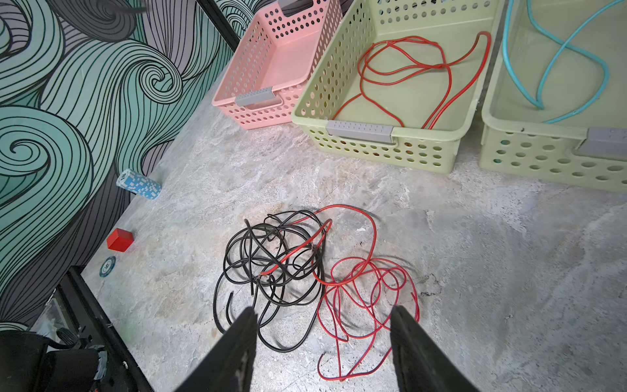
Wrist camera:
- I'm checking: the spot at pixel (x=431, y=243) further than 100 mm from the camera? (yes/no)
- Yes.
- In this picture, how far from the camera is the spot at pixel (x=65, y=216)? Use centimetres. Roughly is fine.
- Around 50 cm.
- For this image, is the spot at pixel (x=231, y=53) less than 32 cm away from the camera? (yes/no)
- No.
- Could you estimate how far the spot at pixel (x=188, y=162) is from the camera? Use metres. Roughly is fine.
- Around 0.52 m.
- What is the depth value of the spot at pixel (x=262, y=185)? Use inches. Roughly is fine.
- Around 15 in.
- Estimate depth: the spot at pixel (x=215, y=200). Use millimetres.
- Around 420 mm.
